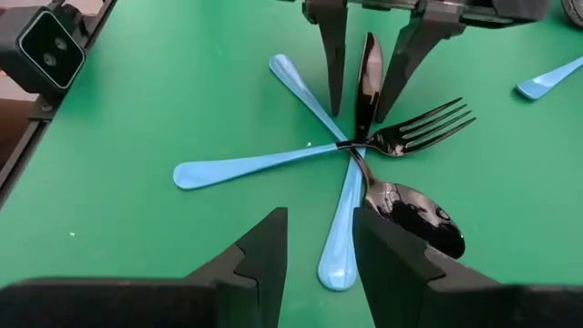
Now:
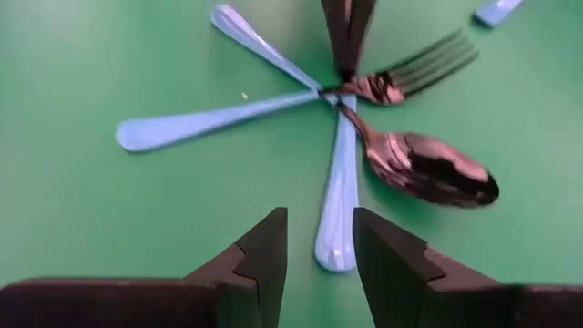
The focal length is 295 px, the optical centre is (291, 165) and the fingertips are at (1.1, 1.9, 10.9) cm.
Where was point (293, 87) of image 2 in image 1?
[328, 136]
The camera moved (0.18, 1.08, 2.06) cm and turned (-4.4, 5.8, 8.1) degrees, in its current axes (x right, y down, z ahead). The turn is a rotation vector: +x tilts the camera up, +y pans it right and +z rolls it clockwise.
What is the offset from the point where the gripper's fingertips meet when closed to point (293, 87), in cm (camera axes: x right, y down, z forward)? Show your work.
Match in image 1: (328, 136)
Lens distortion: small
Without the rotation = (328, 136) rotated by (4.4, -5.8, -8.1) degrees = (292, 110)
Shift in y = 110 - 87 = 23 px
Pixels from centre = 110 - 165 = -55 px
Depth = (focal length * move down - pixels from centre * move ahead) / shift = (295 * 1.08 - (-55) * 2.06) / 23 = (318.6 - (-113.3)) / 23 = 431.9 / 23 = 18.8 cm
Right of the camera = (x - centre x) * depth / focal length = (293 - 291) * 18.8 / 295 = 0.1 cm
Down from the camera = (y - centre y) * depth / focal length = (87 - 165) * 18.8 / 295 = -5.0 cm
From the fingertips = (right, down, depth) - fingertips = (0.1, -5.0, 18.8) - (1.1, 1.9, 10.9) = (-1.0, -6.9, 7.9) cm
If I closed now, would that point be between the fingertips? no
